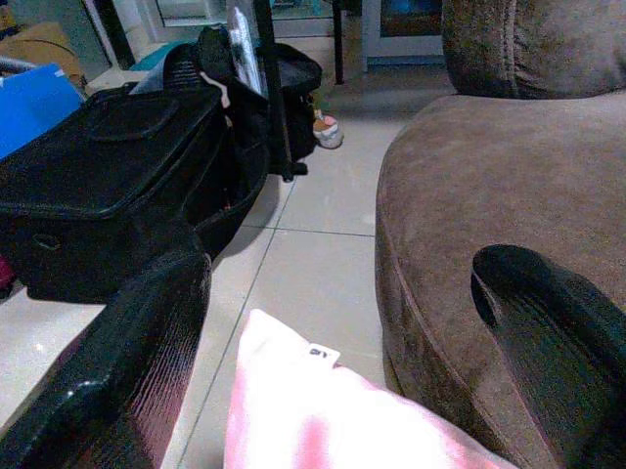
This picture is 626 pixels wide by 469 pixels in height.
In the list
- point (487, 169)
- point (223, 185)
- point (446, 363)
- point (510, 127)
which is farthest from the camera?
point (223, 185)

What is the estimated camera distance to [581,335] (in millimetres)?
64

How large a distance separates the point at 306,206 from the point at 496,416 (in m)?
0.73

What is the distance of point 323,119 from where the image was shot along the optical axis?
1041mm

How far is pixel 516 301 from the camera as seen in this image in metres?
0.08

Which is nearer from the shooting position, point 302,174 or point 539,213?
point 539,213

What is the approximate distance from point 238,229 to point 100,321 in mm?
806

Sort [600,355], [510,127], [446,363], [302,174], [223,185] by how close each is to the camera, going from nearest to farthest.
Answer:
[600,355] < [446,363] < [510,127] < [223,185] < [302,174]

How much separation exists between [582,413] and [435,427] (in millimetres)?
164

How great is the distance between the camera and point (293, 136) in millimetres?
1004

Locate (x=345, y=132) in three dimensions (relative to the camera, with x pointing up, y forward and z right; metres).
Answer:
(0.285, 1.138, 0.095)

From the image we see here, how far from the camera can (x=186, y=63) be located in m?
0.89

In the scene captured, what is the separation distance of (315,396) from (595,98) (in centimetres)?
39.6

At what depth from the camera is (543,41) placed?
0.37 metres

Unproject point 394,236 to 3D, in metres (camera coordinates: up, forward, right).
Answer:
(-0.005, 0.315, 0.065)

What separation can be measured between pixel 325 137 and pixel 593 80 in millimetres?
701

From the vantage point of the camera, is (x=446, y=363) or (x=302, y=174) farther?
(x=302, y=174)

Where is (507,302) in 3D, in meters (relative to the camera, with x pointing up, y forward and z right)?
(-0.016, 0.087, 0.043)

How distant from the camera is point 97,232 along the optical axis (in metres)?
0.62

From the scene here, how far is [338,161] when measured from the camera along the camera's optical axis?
1.03 meters

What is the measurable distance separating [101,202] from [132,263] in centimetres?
13.0

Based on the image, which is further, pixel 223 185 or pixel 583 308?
pixel 223 185

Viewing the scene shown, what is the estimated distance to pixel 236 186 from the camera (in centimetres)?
89.2
